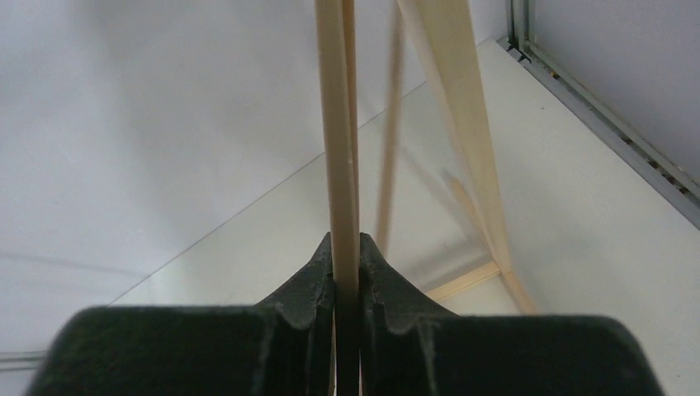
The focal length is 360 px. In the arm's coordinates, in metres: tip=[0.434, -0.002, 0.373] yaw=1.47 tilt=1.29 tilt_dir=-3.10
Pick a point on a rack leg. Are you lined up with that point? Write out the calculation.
Rack leg: at (337, 165)
Spot straight below the gripper: (469, 302)
Gap right in the picture ≈ 0.024 m, after correcting for the viewing angle (in raw pixels, the point is left of the landing spot)
Gap up in the picture ≈ 0.003 m
Picture right, in the arm's axes = (cos(yaw), sin(yaw)) = (cos(1.47), sin(1.47)) = (0.101, 0.995)
Picture up, in the arm's axes = (-sin(yaw), cos(yaw)) = (-0.995, 0.101)
Move = gap right · picture right + gap up · picture up = 0.024 · (0.101, 0.995) + 0.003 · (-0.995, 0.101) = (-0.001, 0.024) m
New position = tip + move = (0.434, -0.002) + (-0.001, 0.024) = (0.433, 0.022) m
Length of the move = √((-0.001)² + 0.024²) = 0.024 m
Lined up (within 0.02 m)? 0.024 ≥ 0.02, so no
